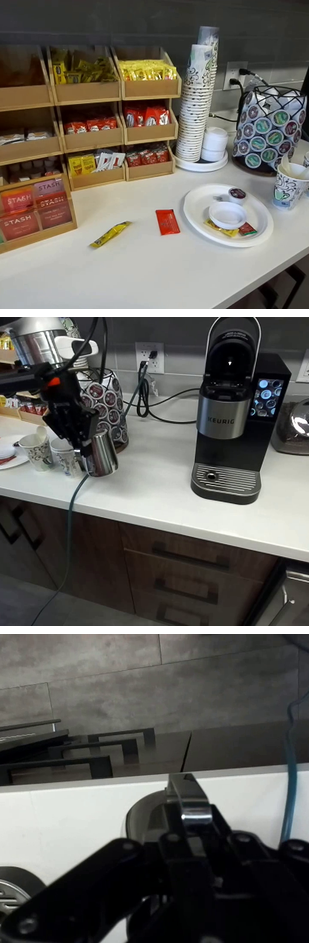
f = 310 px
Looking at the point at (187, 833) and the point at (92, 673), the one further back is the point at (92, 673).
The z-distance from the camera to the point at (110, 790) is 15 in.
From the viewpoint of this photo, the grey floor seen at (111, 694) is 48 in away.
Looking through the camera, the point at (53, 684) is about 49 in away.
